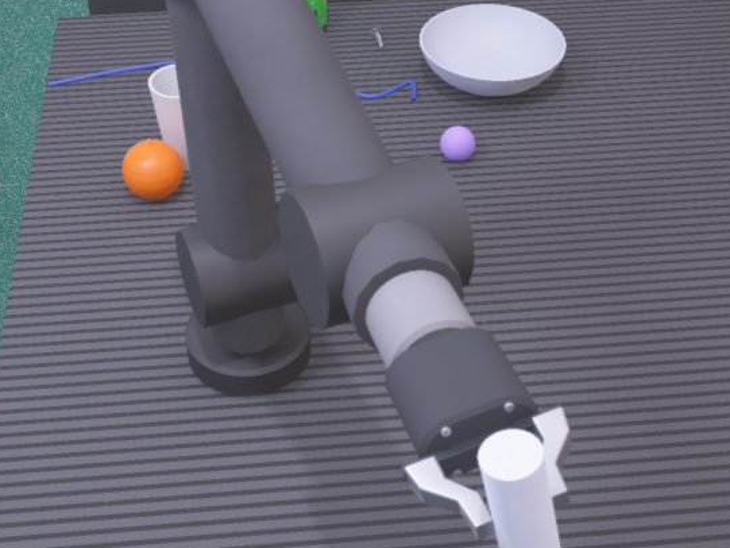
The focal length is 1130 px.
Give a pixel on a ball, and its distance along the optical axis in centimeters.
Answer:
(458, 143), 127.9 centimeters

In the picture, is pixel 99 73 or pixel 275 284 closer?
pixel 275 284

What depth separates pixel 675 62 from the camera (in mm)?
1467

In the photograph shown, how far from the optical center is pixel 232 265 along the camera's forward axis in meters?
0.957

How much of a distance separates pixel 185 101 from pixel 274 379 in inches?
11.15

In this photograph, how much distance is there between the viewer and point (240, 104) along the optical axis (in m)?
0.871

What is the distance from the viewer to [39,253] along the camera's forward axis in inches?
46.57

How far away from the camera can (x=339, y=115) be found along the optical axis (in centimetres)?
71.3

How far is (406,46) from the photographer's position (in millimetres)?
1491

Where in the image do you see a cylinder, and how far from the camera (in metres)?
(521, 505), 0.508 metres

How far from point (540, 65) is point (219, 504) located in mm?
748

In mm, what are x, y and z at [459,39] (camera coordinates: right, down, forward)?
(123, -306, 1470)

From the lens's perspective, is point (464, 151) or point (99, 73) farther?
point (99, 73)

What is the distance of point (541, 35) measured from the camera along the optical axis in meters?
1.449

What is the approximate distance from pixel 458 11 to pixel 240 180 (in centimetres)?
65.3

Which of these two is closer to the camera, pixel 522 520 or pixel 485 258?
pixel 522 520

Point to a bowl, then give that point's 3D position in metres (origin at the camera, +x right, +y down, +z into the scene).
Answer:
[491,49], at (0.166, -0.294, 1.474)

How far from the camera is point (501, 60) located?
1461mm

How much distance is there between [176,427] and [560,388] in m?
0.355

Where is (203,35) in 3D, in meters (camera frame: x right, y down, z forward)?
(-0.120, -0.177, 0.831)
